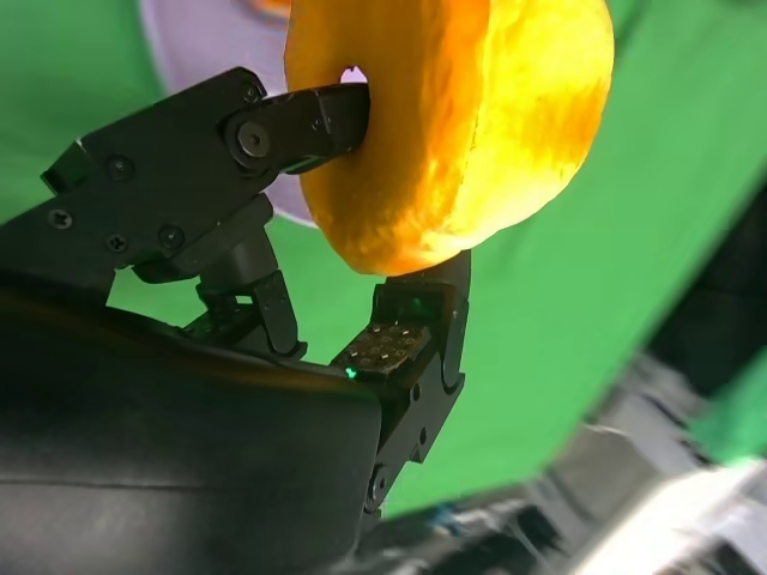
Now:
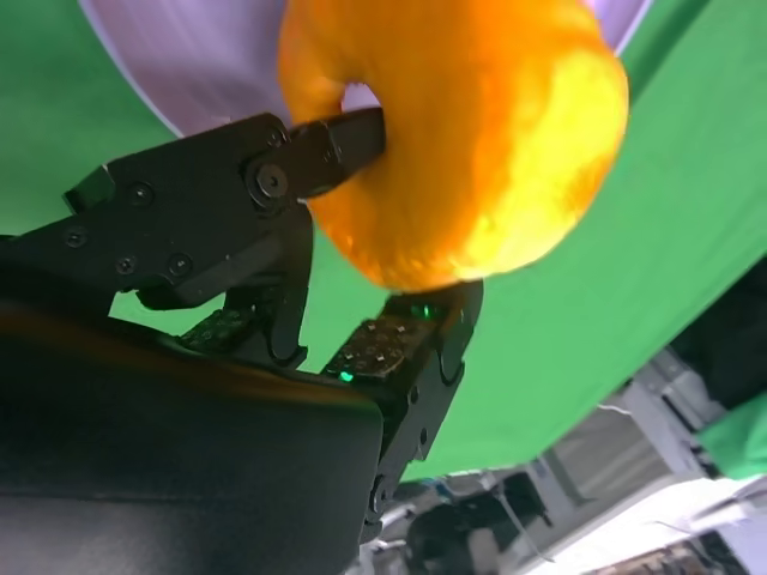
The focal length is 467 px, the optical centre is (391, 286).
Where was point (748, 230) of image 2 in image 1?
[692, 225]
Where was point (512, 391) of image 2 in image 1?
[509, 397]
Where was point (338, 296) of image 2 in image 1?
[347, 312]
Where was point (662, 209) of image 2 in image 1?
[616, 211]
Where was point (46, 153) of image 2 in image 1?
hidden
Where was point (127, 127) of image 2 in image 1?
hidden
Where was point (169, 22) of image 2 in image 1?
hidden
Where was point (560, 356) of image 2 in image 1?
[548, 358]
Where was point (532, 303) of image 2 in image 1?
[517, 307]
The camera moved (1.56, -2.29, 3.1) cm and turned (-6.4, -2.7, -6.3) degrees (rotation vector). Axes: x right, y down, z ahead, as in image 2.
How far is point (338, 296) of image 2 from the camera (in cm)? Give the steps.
Same point in image 1: (347, 312)
Lens distortion: small
With the camera's turn undone = (347, 312) rotated by (6.4, 2.7, 6.3) degrees = (369, 256)
Disparity in y = 256 - 296 = -40 px
Pixels from centre = 256 - 286 = -30 px
Depth = (focal length * move down - pixels from centre * move ahead) / disparity = (467 * (-2.29) - (-30) * 3.1) / (-40) = (-1069.43 - (-93)) / (-40) = -976.43 / (-40) = 24.4 cm
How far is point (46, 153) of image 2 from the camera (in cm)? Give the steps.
Same point in image 1: hidden, so can't triangulate
Estimated depth ≈ 16.2 cm
